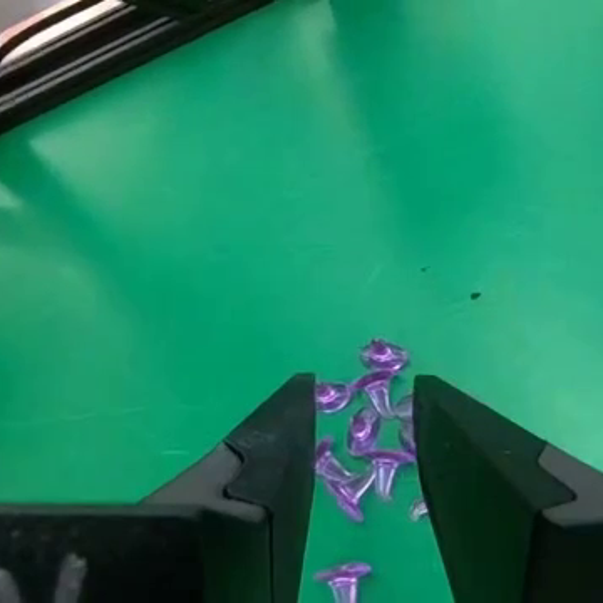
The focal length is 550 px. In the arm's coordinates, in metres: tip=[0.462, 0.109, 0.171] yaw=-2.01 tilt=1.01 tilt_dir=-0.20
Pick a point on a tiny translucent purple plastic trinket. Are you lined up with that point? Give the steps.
Tiny translucent purple plastic trinket: pixel (382, 354)
Where the gripper would land, going straight down: (465, 542)
Offset right in the image ≈ -0.026 m
Offset up in the image ≈ 0.087 m
Image right, in the arm's axes = (cos(yaw), sin(yaw)) = (cos(-2.01), sin(-2.01)) = (-0.425, -0.905)
Image up, in the arm's axes = (-sin(yaw), cos(yaw)) = (0.905, -0.425)
Move = offset right × image right + offset up × image up = -0.026 × (-0.425, -0.905) + 0.087 × (0.905, -0.425) = (0.090, -0.013) m
New position = tip + move = (0.462, 0.109) + (0.090, -0.013) = (0.552, 0.096) m
Length of the move = √(0.090² + (-0.013)²) = 0.091 m
Lined up (within 0.02 m)? 0.091 ≥ 0.02, so no
